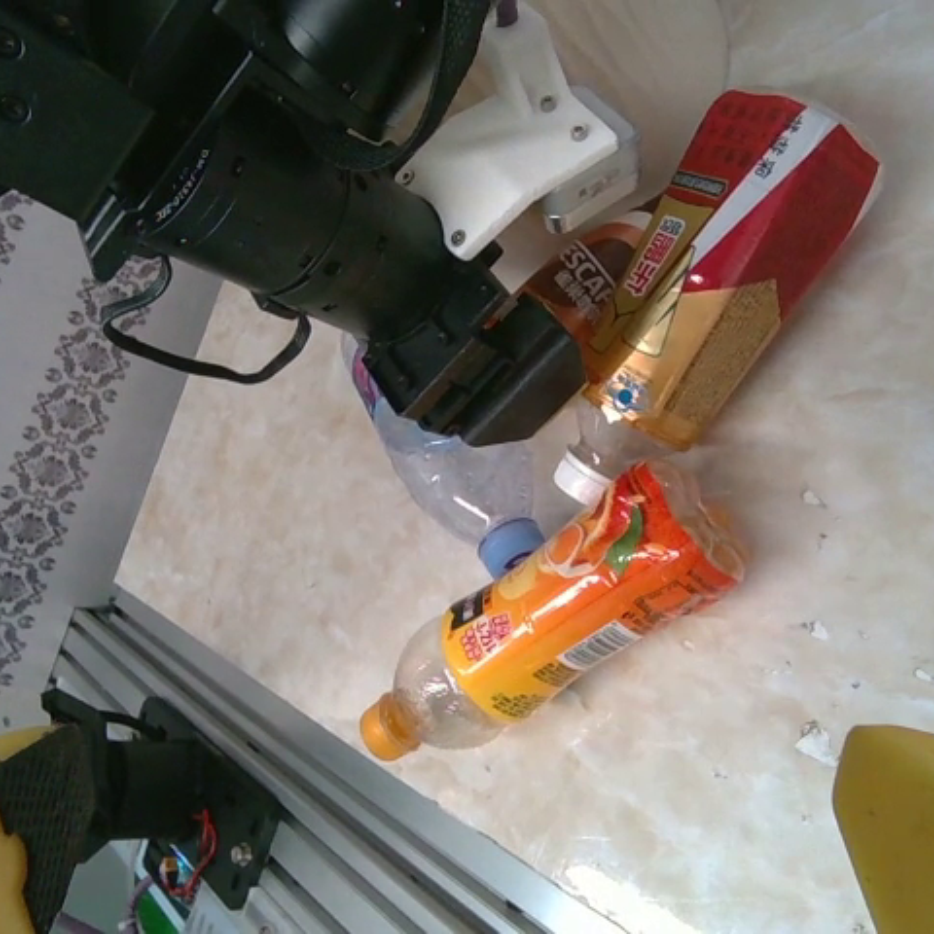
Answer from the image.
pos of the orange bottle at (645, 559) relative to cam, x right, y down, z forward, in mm 71, 32, 292
